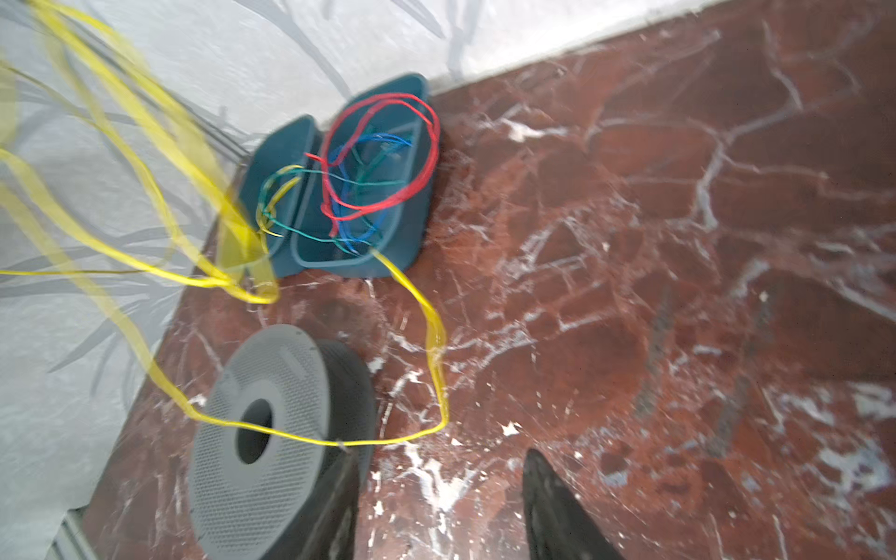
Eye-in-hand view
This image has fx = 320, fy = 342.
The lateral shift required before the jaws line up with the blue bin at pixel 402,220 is 3.1 cm to the left.
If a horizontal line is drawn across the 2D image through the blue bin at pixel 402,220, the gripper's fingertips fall below it.
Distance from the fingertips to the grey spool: 25.2 cm.
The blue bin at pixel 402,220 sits 32.3 cm from the camera.
